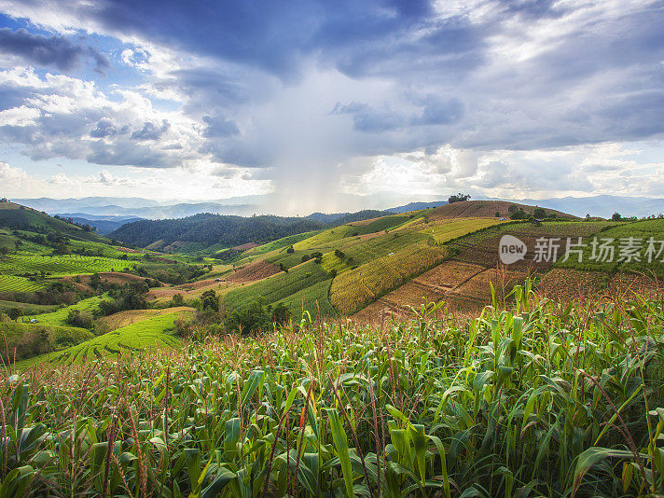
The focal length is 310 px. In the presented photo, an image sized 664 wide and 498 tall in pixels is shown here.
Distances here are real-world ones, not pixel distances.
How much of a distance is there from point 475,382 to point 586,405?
931 mm

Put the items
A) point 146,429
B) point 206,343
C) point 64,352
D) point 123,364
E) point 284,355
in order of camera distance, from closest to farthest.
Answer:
point 146,429 < point 284,355 < point 123,364 < point 206,343 < point 64,352

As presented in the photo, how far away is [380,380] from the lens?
3.37 m

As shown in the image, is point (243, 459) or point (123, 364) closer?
point (243, 459)

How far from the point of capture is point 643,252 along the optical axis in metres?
51.2

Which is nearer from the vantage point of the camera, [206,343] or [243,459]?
[243,459]

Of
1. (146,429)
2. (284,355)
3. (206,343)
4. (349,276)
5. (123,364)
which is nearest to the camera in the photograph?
(146,429)

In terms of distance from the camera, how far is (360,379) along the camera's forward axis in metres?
3.24

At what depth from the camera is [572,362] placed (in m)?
3.12

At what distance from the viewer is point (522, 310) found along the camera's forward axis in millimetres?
5375

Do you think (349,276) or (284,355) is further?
(349,276)

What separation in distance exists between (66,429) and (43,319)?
338 feet

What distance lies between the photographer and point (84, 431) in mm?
3077

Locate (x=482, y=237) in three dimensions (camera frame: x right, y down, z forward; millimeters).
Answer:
(35499, -2574, 71846)

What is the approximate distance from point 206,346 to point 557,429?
8893 mm

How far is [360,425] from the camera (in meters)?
3.26

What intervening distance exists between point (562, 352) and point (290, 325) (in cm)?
644

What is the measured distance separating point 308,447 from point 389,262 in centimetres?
6969

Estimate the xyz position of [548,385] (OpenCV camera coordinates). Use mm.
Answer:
(1808, 1146, 2537)

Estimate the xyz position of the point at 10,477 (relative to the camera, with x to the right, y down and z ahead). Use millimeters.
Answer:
(-2187, 1563, 2078)

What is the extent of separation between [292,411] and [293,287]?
76811mm

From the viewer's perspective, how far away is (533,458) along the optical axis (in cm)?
266

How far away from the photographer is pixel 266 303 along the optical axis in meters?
68.4
